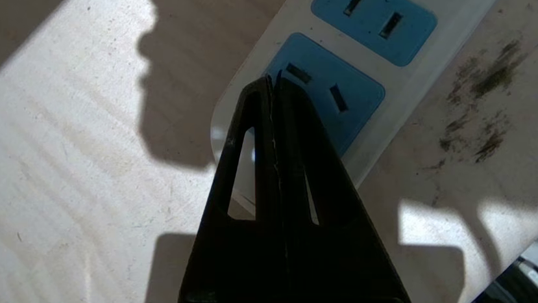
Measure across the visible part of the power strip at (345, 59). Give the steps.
Physical size ≈ 5.0 cm
Endpoints: (279, 12), (414, 107)
Apparent size = sqrt((414 - 279)^2 + (107 - 12)^2) = 165 px
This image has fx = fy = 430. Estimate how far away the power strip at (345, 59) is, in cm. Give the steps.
Distance from the camera = focal length * physical size / apparent size = 430 * 5.0 / 165 = 13.0 cm
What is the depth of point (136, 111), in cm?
18.4
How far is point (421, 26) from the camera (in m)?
0.12
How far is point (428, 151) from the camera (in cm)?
15.0
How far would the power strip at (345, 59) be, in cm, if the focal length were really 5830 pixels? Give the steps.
Distance from the camera = focal length * physical size / apparent size = 5830 * 5.0 / 165 = 176.7 cm
